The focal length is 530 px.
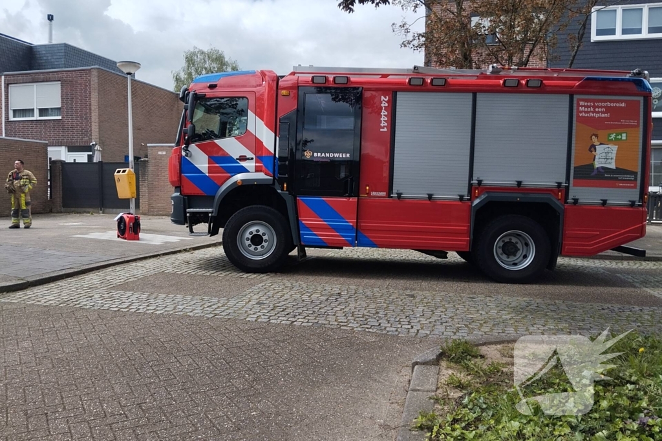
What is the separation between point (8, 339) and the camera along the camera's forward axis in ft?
15.4

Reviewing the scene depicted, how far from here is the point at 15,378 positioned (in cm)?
383

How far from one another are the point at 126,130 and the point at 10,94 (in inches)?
210

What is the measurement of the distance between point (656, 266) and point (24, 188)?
1438 centimetres

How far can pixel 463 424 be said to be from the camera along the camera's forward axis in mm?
3002

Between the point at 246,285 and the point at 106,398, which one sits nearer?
the point at 106,398

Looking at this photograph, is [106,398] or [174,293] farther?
[174,293]

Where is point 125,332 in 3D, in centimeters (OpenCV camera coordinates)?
(-188, 103, 489)

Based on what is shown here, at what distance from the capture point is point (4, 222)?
15914 mm

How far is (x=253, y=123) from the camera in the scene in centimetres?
796

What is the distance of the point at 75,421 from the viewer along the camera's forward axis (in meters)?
3.19

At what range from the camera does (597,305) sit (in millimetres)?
6238

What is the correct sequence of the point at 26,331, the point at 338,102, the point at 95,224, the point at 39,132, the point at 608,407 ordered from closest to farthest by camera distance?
the point at 608,407 → the point at 26,331 → the point at 338,102 → the point at 95,224 → the point at 39,132

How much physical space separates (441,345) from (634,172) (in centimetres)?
478

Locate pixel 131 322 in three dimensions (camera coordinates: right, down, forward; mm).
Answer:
(-1951, 999, 5223)

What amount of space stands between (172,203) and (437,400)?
19.7ft

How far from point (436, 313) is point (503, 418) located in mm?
2791

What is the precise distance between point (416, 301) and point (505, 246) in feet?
7.05

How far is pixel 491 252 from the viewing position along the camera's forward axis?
303 inches

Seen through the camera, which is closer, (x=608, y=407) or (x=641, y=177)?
(x=608, y=407)

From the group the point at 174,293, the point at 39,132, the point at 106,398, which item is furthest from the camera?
the point at 39,132

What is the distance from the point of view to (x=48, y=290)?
22.1 feet

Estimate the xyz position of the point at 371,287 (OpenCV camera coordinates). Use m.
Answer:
(0.54, 0.89, 7.17)
